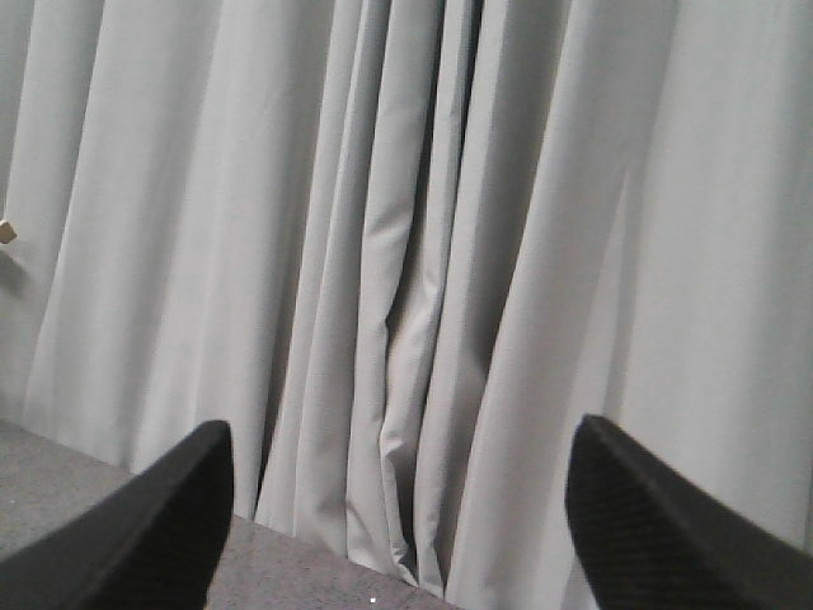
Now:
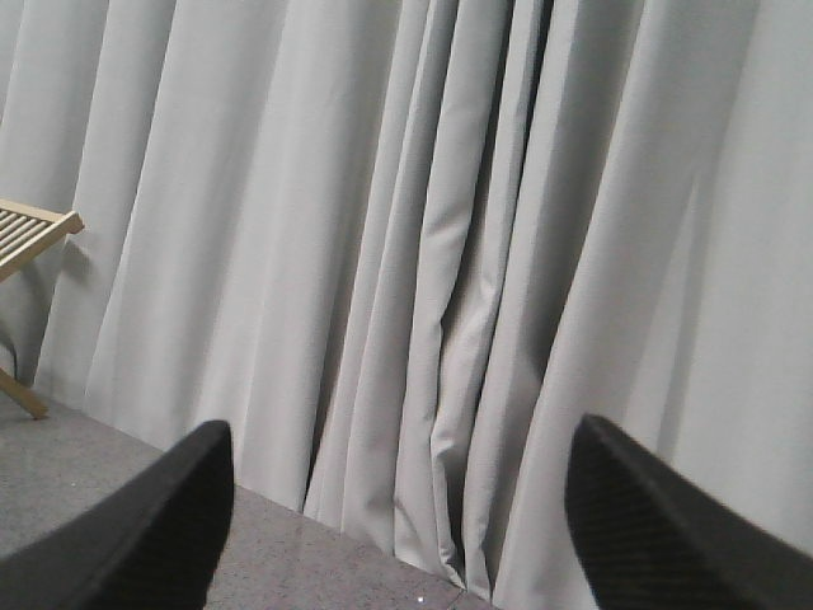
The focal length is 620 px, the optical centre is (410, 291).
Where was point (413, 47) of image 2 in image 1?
[348, 47]
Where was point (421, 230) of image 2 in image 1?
[363, 230]
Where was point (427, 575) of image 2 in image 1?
[380, 575]
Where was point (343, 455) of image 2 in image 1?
[293, 460]
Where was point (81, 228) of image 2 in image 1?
[13, 237]
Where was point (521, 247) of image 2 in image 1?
[461, 245]
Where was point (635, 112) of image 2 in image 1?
[566, 110]
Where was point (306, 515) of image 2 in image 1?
[257, 522]
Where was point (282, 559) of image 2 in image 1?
[232, 569]
